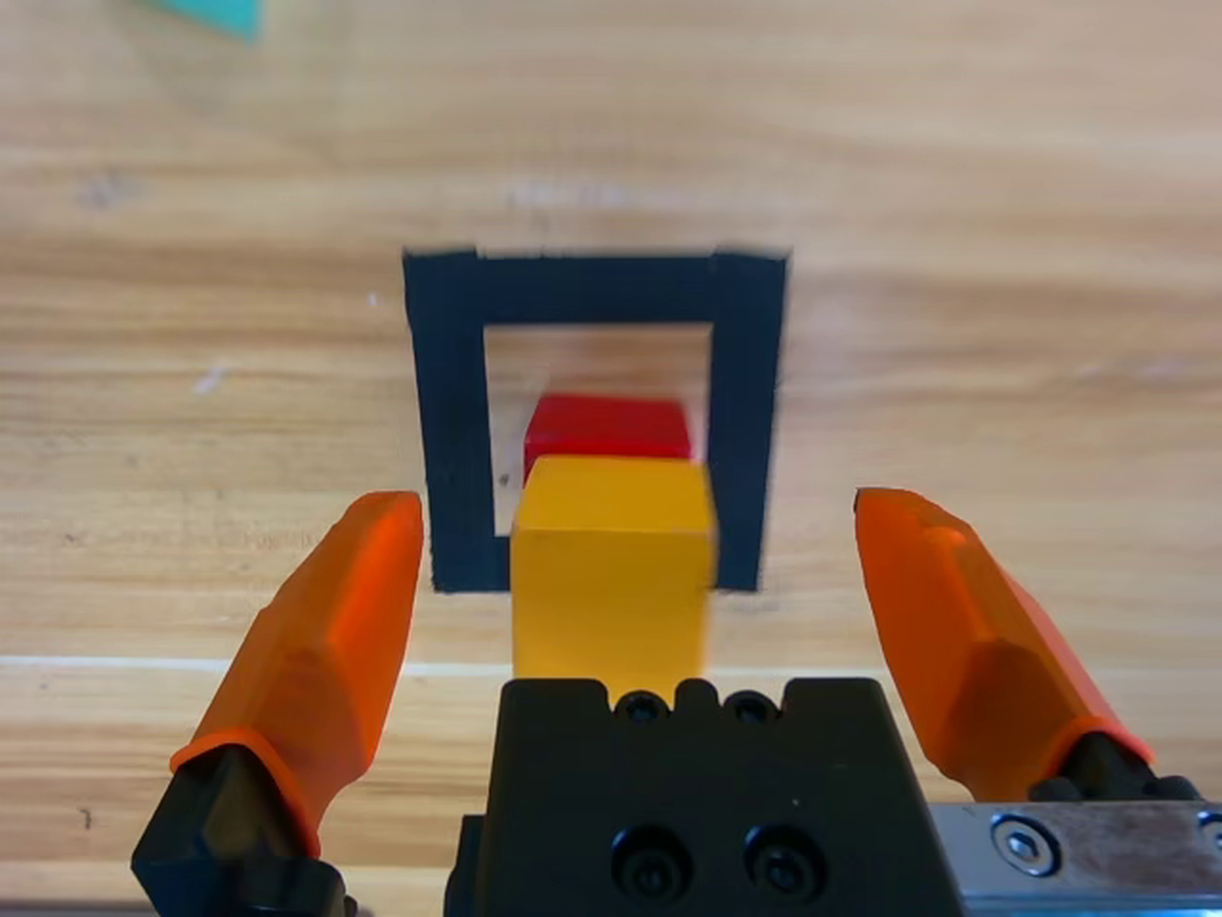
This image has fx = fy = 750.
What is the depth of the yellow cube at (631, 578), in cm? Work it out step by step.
Actual size ≈ 3.8 cm
Edge pixels: (512, 578), (713, 578)
Size in the image = 713 - 512 = 201 px
Distance from the camera = focal length × actual size / size in the image = 750 × 3.8 / 201 = 14.2 cm
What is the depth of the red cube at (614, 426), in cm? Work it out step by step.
Actual size ≈ 4.5 cm
Edge pixels: (525, 436), (687, 419)
Size in the image = √((687 - 525)² + (436 - 419)²) = 163 px
Distance from the camera = focal length × actual size / size in the image = 750 × 4.5 / 163 = 20.7 cm
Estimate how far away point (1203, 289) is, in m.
0.197
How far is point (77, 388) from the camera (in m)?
0.214
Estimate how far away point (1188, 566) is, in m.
0.227
